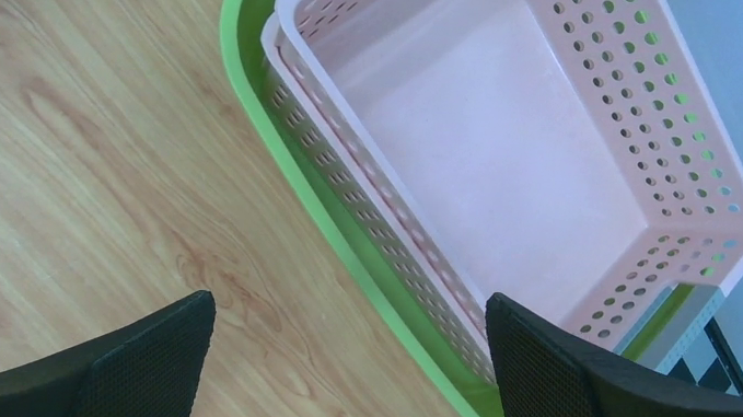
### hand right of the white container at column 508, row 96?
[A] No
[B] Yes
A

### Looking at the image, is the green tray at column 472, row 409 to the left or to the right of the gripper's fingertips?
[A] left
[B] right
B

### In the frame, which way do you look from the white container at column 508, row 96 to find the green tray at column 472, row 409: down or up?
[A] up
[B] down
B

